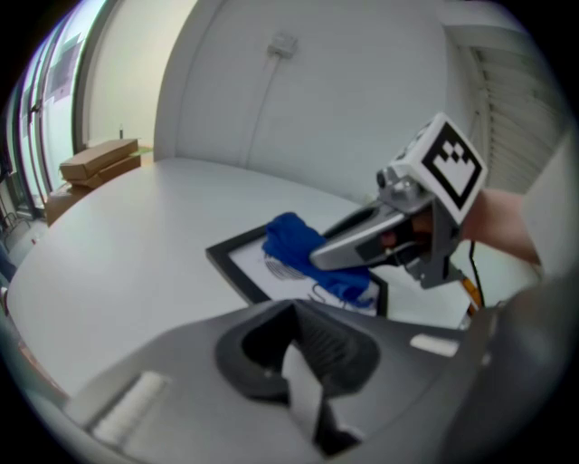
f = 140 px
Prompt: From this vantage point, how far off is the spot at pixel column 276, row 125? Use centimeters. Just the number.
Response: 43.0

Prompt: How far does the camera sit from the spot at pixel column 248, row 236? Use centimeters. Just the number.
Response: 16.7

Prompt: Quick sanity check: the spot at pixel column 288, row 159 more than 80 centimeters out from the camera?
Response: nope

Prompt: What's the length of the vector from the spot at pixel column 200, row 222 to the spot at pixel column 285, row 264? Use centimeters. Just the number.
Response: 13.4

